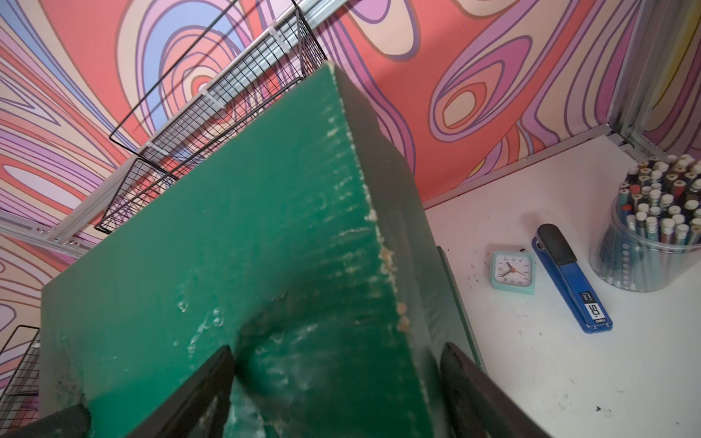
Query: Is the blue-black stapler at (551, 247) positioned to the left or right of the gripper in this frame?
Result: right
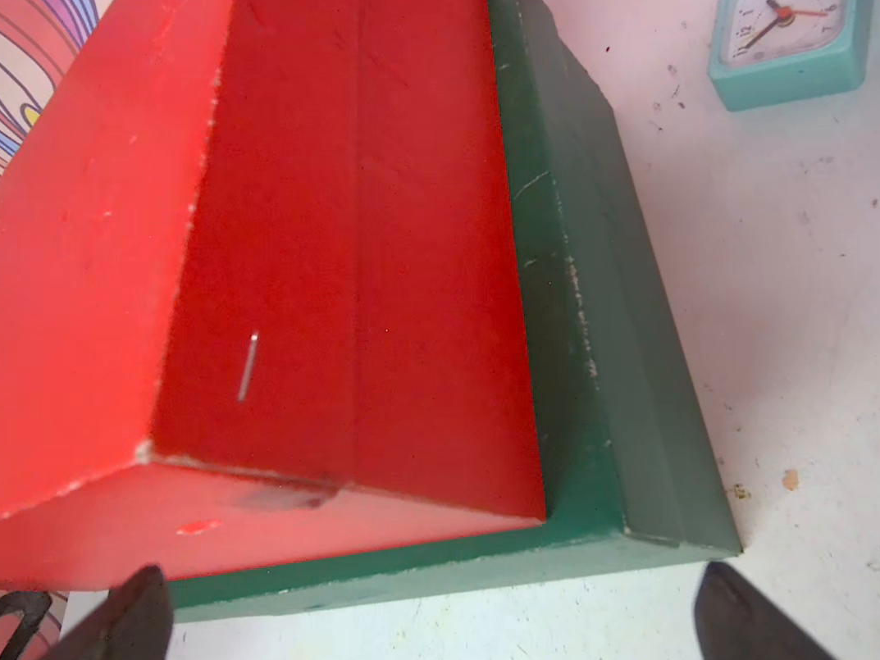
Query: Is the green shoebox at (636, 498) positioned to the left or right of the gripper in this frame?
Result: right
